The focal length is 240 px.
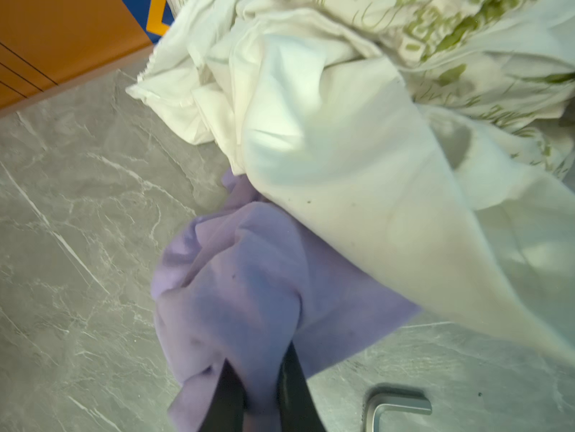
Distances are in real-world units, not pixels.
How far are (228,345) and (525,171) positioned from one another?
204 mm

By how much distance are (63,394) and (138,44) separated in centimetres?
47.8

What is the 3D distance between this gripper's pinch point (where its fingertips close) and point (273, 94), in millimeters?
136

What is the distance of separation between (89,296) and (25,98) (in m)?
0.405

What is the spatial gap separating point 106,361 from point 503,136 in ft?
1.377

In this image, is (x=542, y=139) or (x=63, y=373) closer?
(x=542, y=139)

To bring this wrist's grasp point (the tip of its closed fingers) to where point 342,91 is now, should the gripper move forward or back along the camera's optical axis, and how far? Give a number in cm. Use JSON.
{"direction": "forward", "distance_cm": 7.1}

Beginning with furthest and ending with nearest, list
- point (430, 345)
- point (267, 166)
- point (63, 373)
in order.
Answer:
point (63, 373) > point (430, 345) > point (267, 166)

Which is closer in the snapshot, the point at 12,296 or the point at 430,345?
the point at 430,345

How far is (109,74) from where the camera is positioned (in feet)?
1.151

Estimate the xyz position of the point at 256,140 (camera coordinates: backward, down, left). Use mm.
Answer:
(-152, -45, 21)

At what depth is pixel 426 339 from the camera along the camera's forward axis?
230 mm

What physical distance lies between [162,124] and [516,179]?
366 mm

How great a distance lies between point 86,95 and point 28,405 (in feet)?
1.327

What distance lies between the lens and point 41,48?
336mm

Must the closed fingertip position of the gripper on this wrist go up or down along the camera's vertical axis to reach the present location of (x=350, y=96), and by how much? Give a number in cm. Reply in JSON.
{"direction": "up", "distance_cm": 12.3}

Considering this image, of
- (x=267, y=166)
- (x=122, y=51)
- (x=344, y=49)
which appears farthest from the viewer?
(x=122, y=51)

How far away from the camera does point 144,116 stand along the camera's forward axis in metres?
0.324

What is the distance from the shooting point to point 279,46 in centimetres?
16.2

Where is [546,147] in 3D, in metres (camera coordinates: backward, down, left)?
(-0.179, -0.043, -0.171)

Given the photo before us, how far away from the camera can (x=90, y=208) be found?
0.307 meters

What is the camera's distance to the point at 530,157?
177 mm

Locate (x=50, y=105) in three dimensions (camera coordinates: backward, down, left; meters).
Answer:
(-0.358, -0.172, 0.396)

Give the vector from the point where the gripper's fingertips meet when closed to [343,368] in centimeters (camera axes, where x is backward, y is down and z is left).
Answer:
(-13.8, 8.3, -6.1)

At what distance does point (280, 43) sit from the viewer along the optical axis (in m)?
0.163

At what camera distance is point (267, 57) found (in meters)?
0.158

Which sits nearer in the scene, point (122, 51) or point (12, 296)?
point (12, 296)
